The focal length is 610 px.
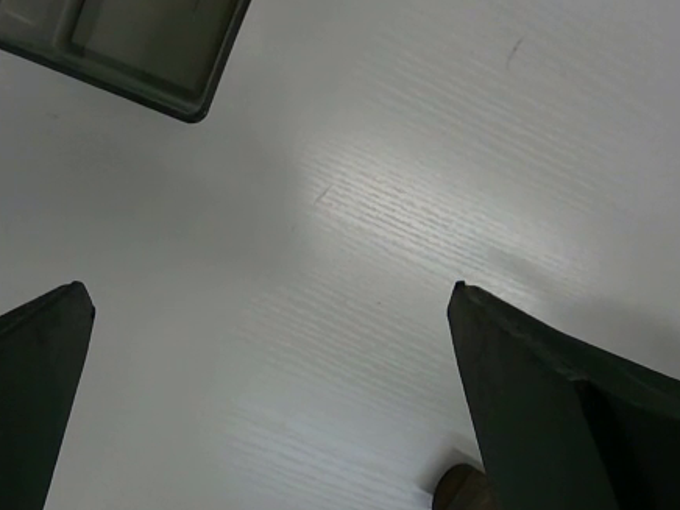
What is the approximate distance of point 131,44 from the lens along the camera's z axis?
0.257 m

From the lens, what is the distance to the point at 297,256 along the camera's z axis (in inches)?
11.45

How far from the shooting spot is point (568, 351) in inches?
4.01

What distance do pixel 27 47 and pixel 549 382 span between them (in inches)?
8.17

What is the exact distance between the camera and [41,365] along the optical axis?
12.0 cm

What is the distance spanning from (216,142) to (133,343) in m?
0.103

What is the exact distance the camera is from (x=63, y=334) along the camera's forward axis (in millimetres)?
131

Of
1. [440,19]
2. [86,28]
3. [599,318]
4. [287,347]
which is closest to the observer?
[86,28]

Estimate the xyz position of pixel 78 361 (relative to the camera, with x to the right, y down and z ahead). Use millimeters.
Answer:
(-62, 25, 142)

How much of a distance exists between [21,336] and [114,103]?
176mm

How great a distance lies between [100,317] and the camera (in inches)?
11.07

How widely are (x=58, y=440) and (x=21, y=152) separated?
0.175 m

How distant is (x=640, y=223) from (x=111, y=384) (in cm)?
27.3

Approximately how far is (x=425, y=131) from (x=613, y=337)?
14.9cm

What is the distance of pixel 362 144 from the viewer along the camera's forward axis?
0.284 m

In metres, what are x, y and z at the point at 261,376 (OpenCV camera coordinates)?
(-0.039, 0.059, 0.301)

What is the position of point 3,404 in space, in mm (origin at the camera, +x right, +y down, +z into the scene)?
(-59, 26, 104)

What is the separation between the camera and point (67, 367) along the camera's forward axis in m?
0.135

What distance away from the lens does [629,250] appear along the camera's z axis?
320 mm

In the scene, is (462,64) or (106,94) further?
(462,64)

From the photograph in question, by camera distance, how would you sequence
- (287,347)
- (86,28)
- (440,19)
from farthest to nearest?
(287,347), (440,19), (86,28)

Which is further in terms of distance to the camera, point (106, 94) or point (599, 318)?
point (599, 318)

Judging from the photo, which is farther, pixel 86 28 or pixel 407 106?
pixel 407 106
